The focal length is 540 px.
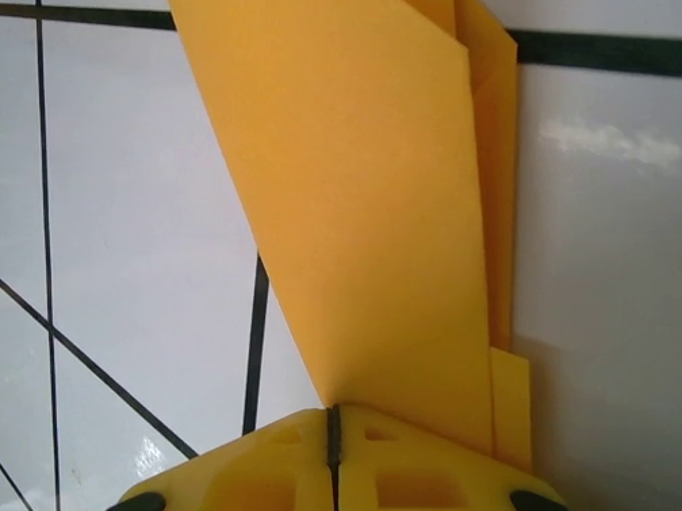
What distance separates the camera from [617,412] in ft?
0.22

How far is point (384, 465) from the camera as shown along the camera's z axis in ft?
0.23

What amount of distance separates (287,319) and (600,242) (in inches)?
2.11

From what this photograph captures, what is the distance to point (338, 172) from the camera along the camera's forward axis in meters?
0.08

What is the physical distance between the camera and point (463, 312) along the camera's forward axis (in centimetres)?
7.4

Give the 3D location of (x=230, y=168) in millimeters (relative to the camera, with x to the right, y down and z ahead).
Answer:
(-20, -16, 97)

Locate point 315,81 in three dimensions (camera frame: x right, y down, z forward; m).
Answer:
(-0.004, -0.026, 0.078)

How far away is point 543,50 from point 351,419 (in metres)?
0.06

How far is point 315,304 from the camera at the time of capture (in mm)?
90

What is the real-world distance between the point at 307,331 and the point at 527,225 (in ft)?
0.14

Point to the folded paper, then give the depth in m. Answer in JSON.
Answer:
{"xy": [353, 180], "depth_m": 0.079}

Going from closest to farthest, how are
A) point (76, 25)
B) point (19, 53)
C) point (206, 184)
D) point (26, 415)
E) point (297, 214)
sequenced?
point (297, 214)
point (206, 184)
point (76, 25)
point (19, 53)
point (26, 415)

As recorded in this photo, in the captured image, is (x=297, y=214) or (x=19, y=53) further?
(x=19, y=53)

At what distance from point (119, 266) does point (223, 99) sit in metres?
0.07

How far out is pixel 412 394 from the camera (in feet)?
0.27

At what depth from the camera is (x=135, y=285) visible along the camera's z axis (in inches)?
5.37

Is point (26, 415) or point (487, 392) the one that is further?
point (26, 415)

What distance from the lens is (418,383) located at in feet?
0.26
